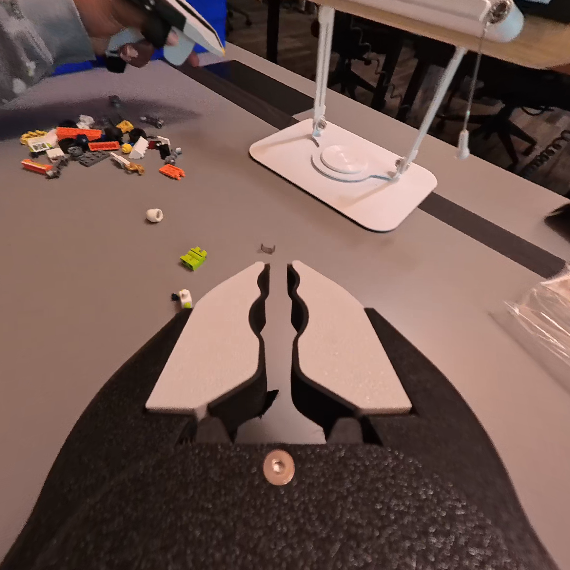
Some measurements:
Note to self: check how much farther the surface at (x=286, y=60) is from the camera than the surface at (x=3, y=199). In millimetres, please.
2368 millimeters
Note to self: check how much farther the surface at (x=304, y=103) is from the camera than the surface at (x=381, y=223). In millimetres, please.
169 millimeters
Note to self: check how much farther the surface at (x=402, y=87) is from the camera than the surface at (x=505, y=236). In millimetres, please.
2221 millimeters
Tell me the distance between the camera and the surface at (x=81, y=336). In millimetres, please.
197 millimeters
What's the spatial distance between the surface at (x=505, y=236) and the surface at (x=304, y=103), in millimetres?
381 millimeters
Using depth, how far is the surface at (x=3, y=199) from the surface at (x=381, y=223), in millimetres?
404 millimeters
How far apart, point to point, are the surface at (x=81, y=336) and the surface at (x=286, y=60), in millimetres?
3355 millimeters
